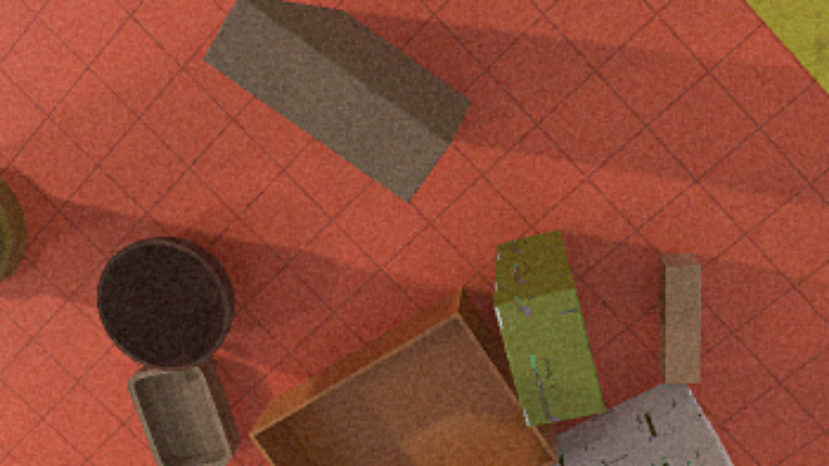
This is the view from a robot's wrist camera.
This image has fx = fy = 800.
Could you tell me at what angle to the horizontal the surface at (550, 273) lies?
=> 90 degrees
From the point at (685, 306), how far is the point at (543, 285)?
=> 117 millimetres
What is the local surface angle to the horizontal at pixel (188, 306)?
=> 2 degrees
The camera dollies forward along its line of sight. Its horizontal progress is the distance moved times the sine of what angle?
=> 15 degrees
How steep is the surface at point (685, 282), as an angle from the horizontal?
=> 0 degrees
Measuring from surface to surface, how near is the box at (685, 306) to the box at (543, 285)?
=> 44 millimetres
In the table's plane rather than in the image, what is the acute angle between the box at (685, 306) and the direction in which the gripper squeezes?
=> 85 degrees
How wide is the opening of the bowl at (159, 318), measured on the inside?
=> 78 millimetres
